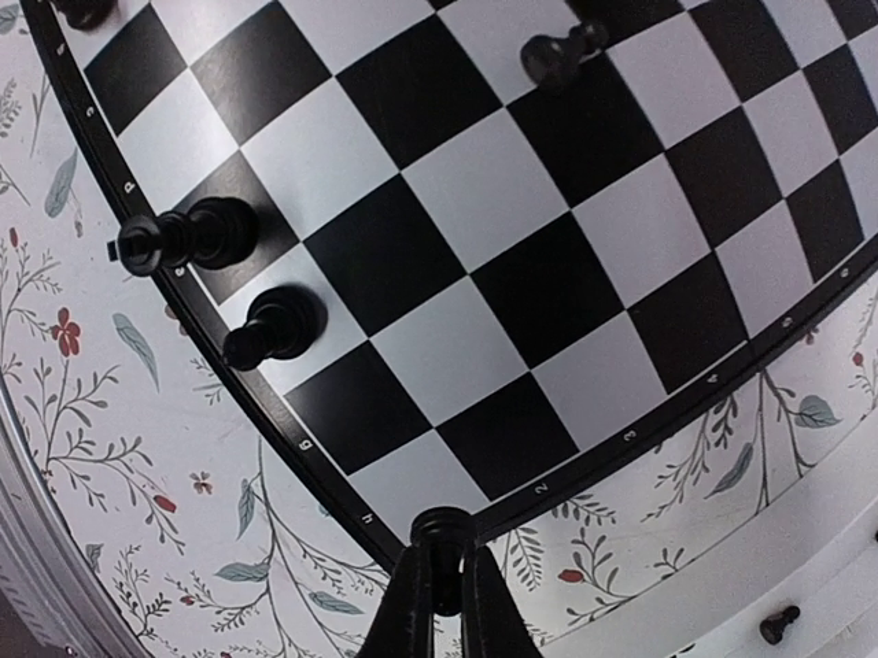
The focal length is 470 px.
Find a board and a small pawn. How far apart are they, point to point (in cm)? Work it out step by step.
Board: pixel (546, 273), depth ≈ 12.0 cm
Small pawn: pixel (281, 328), depth ≈ 11.2 cm
Gap in the image plane ≈ 6.8 cm
Depth gap = 12.0 − 11.2 = 0.8 cm
Straight-line distance = √(gap in the image plane² + depth gap²) = √(6.8² + 0.8²) = 6.8 cm
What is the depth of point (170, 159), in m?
0.112
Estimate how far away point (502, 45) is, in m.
0.105
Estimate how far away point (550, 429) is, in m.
0.131
